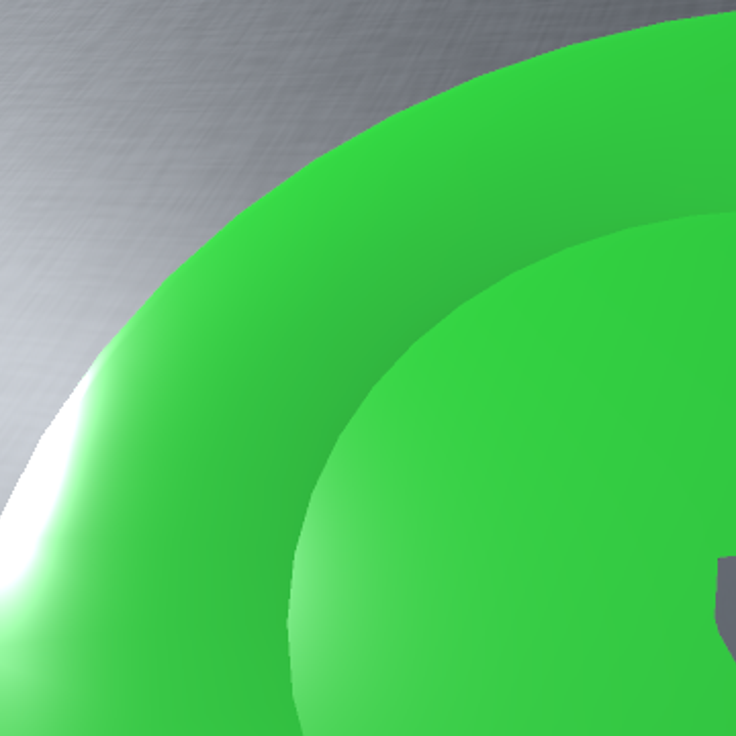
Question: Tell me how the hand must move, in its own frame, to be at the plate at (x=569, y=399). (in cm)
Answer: right 3.8, up 0.3, forward 5.8

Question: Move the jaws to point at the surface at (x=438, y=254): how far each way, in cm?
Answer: right 1.8, up 2.1

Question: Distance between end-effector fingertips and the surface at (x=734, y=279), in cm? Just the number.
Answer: 9.9

